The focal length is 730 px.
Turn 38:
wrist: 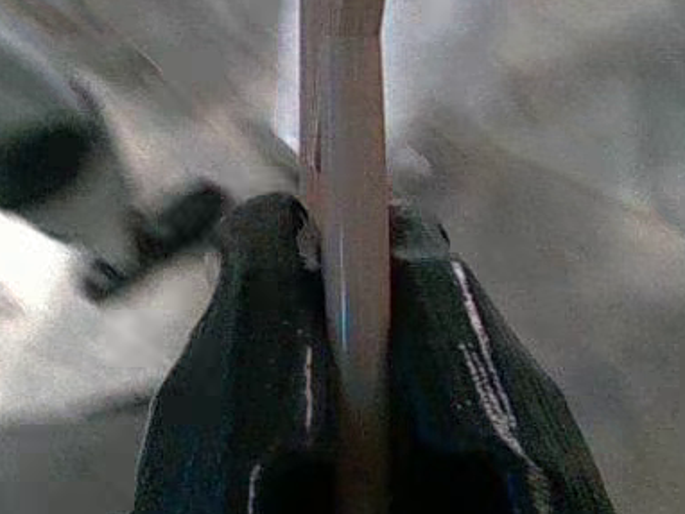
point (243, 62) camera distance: 84.8cm
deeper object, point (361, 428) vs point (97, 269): point (97, 269)
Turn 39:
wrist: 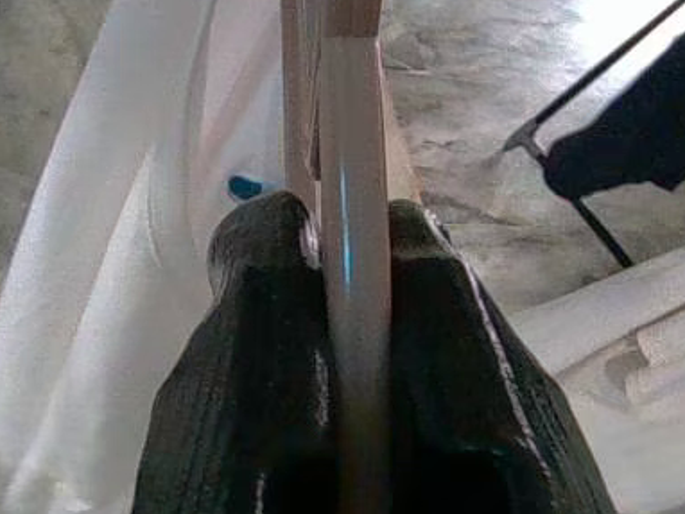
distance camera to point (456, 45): 131.1cm
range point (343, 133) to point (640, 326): 60.6cm
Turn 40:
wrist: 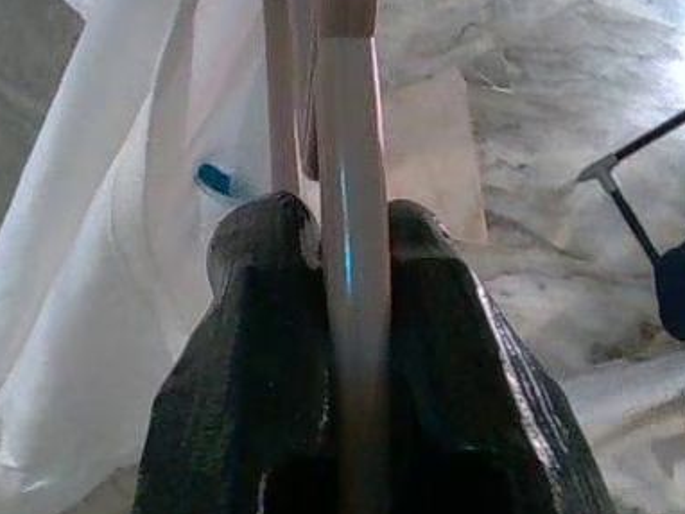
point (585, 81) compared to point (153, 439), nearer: point (153, 439)
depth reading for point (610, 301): 112.4cm
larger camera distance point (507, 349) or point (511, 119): point (511, 119)
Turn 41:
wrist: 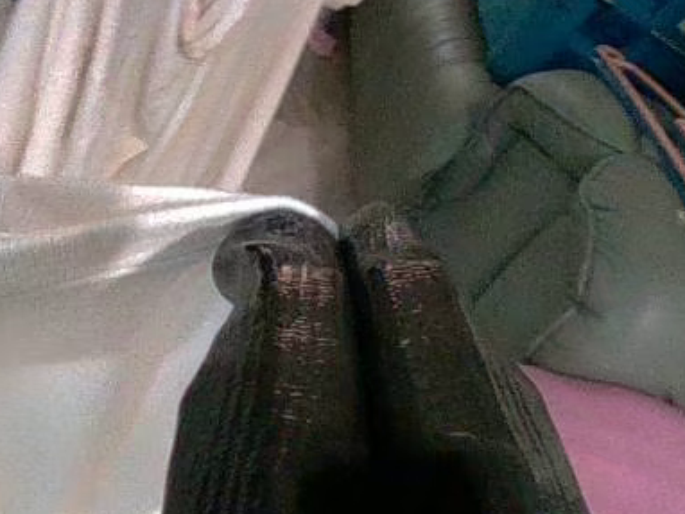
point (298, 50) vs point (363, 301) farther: point (298, 50)
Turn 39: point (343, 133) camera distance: 7.5cm
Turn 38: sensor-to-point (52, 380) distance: 74.8cm
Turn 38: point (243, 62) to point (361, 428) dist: 83.0cm
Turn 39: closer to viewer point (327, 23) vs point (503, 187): point (327, 23)
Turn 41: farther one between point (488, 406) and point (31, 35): point (31, 35)
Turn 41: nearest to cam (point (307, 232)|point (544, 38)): point (307, 232)
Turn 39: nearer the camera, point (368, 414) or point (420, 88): point (368, 414)
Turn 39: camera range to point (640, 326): 62.5cm
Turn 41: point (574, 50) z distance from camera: 96.5cm
